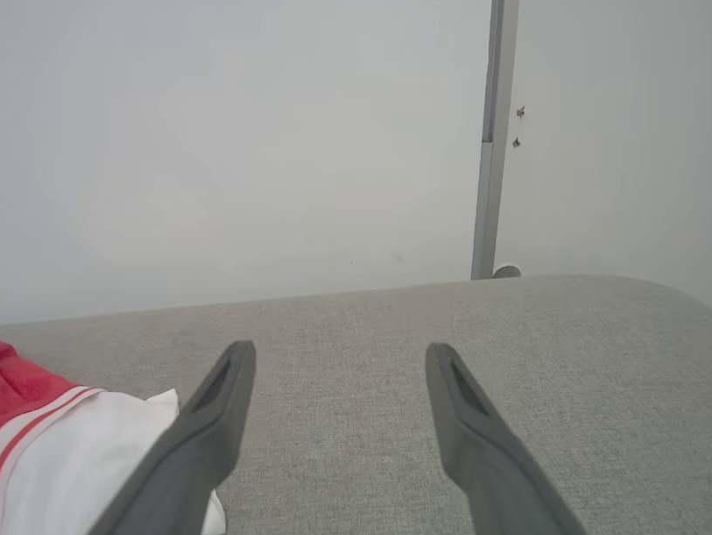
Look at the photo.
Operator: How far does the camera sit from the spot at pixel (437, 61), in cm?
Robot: 48.2 cm
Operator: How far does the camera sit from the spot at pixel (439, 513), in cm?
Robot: 19.6 cm
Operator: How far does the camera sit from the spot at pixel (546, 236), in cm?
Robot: 65.1 cm
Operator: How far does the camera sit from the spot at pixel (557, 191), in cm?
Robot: 62.2 cm
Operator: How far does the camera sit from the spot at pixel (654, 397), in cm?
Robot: 26.0 cm
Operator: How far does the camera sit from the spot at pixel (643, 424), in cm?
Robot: 24.1 cm
